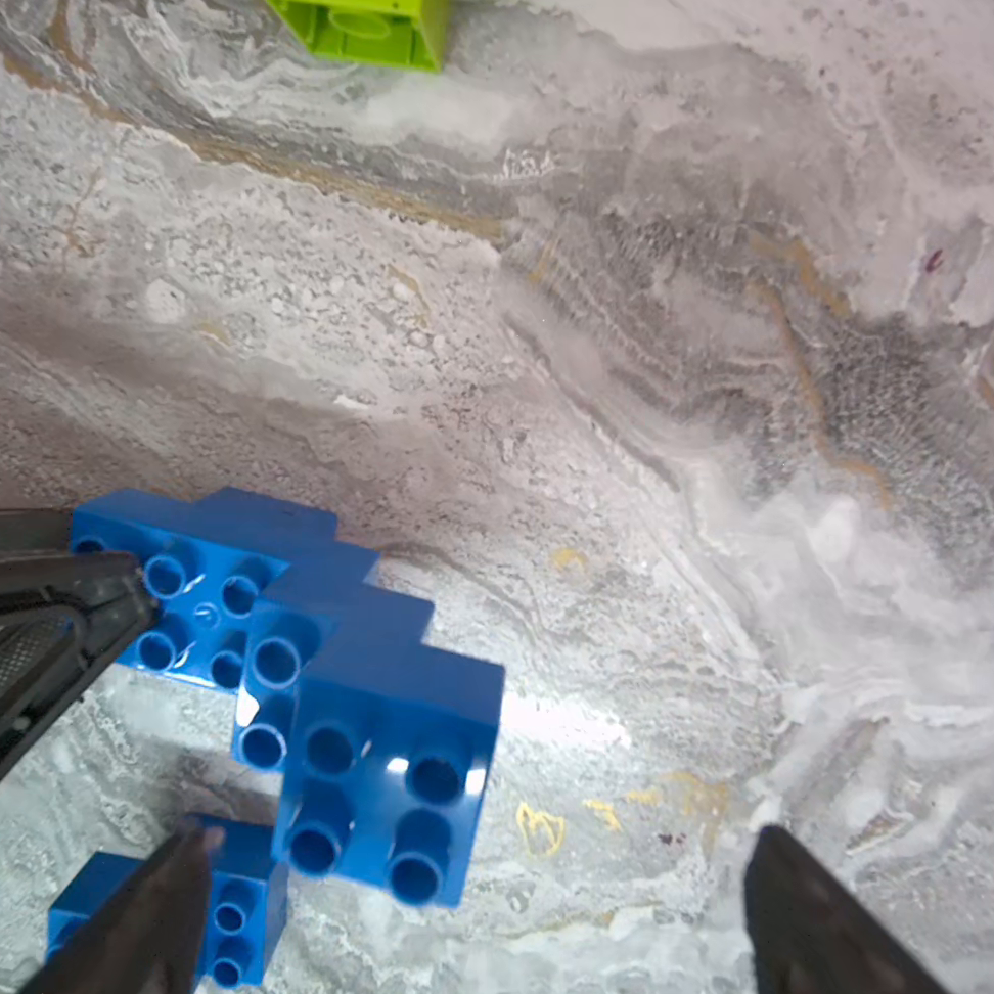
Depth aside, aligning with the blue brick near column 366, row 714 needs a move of 1.6 centimetres left and 1.3 centimetres up.
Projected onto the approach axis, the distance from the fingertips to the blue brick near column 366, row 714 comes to 1.5 centimetres.
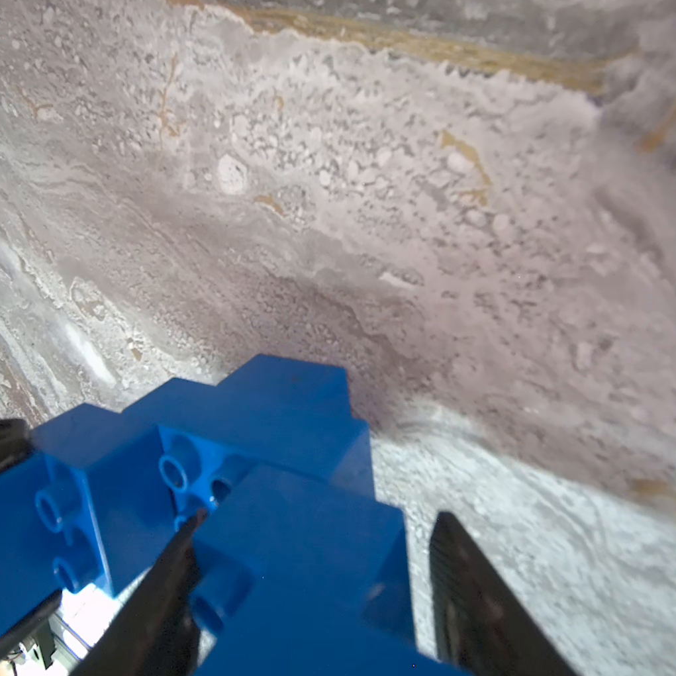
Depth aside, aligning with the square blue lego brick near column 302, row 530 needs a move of 0.2 centimetres left and 1.9 centimetres up.
